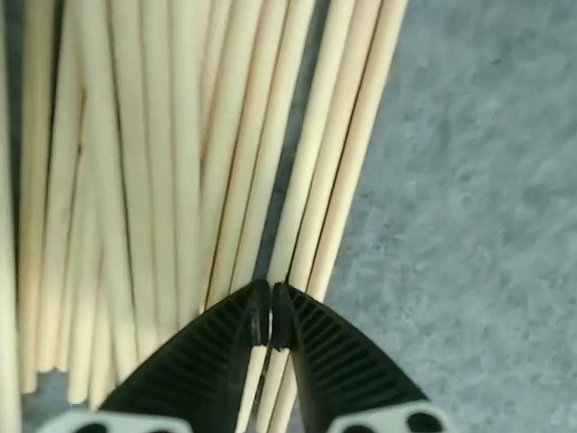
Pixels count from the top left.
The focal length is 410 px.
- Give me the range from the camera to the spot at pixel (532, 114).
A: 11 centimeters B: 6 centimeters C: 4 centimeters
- A
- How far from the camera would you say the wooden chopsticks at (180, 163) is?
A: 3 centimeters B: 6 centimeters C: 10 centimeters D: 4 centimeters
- C
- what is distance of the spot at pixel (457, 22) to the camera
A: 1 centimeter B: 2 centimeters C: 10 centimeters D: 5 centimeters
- C
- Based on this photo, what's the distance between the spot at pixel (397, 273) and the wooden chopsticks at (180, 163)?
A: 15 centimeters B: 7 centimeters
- B
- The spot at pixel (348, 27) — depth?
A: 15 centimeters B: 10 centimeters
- B
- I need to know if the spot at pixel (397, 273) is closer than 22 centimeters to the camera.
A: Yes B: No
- A
